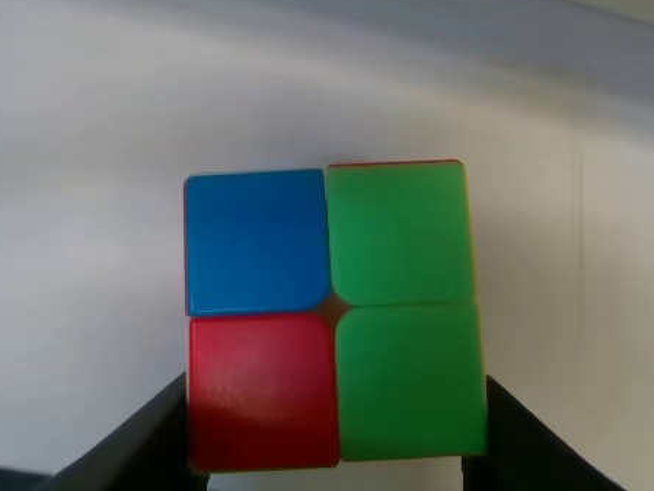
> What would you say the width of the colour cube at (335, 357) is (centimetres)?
4.8 centimetres
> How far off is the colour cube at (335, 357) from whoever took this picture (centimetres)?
7.9 centimetres
